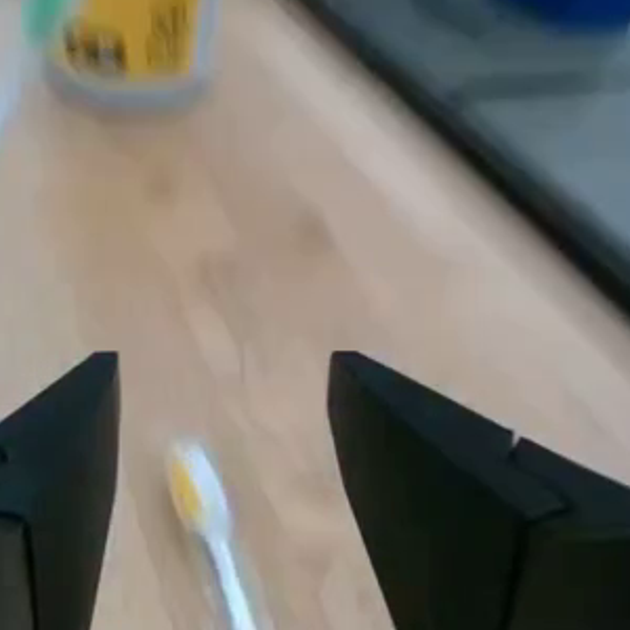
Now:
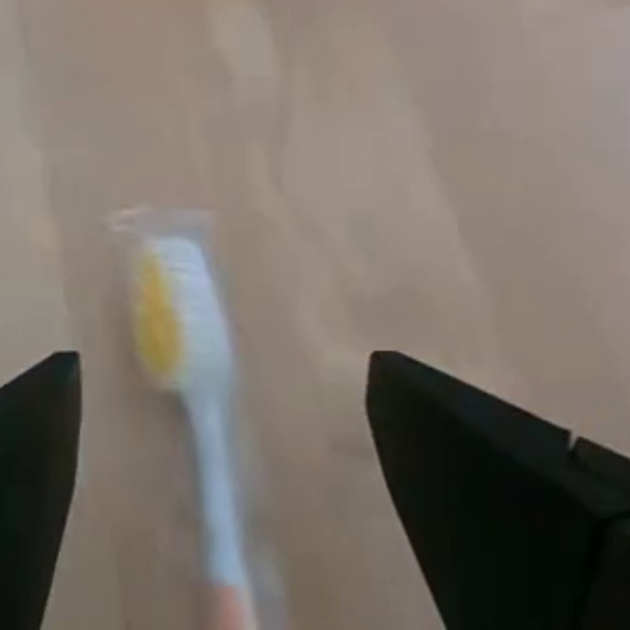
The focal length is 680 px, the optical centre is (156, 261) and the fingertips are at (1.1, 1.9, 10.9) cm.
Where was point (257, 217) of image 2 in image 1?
[236, 431]
